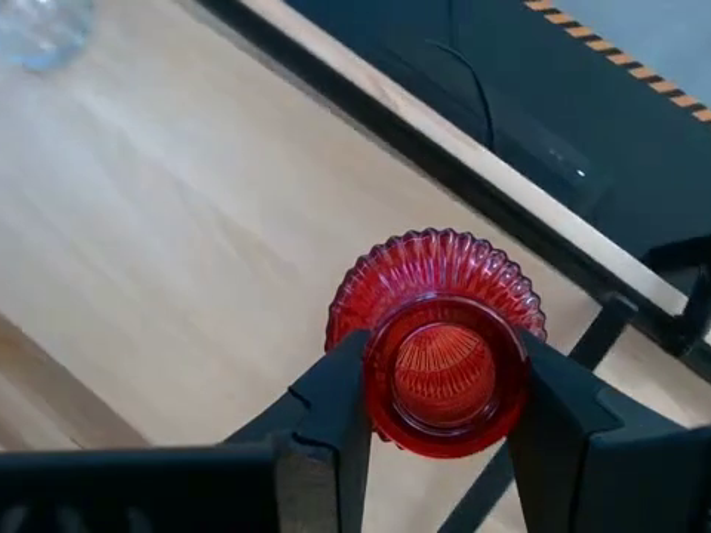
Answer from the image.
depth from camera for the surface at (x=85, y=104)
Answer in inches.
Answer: roughly 11.0 in
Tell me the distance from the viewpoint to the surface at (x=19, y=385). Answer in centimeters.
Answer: roughly 43.3 cm
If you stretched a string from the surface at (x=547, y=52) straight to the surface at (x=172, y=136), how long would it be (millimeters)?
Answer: roughly 1198 mm
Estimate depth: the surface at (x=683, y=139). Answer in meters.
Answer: roughly 1.120 m
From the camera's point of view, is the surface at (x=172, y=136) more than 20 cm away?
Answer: yes
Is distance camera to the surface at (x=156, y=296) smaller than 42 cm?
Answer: yes
